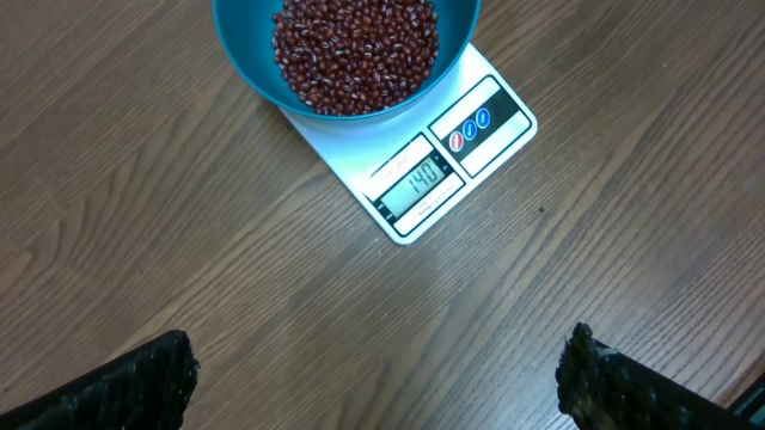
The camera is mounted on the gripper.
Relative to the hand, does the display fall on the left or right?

Right.

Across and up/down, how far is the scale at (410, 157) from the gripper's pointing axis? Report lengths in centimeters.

2.2 centimetres right and 2.3 centimetres down.

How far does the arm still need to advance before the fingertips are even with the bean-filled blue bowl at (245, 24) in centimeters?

Approximately 22.8 centimetres.

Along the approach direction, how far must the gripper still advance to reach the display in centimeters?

Approximately 22.3 centimetres.

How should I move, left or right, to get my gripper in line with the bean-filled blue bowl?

Left.

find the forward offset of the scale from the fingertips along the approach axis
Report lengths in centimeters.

Approximately 23.1 centimetres.

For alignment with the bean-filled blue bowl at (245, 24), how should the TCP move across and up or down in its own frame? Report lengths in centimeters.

9.6 centimetres left and 7.4 centimetres up.

